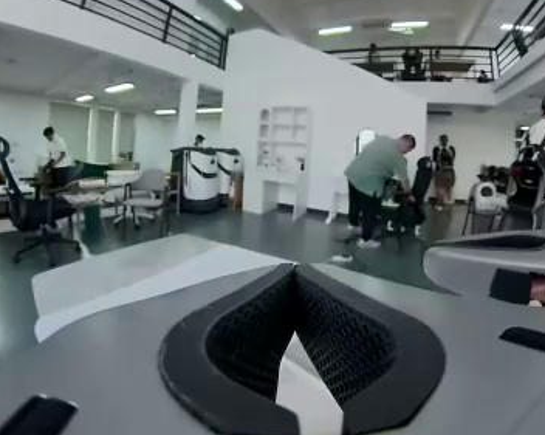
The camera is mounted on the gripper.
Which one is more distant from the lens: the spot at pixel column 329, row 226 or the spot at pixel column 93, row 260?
the spot at pixel column 329, row 226
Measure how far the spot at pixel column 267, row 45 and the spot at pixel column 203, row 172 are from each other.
about 2.6 m
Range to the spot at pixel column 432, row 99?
about 3.6 m
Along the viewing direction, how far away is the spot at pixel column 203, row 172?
about 3.4 m
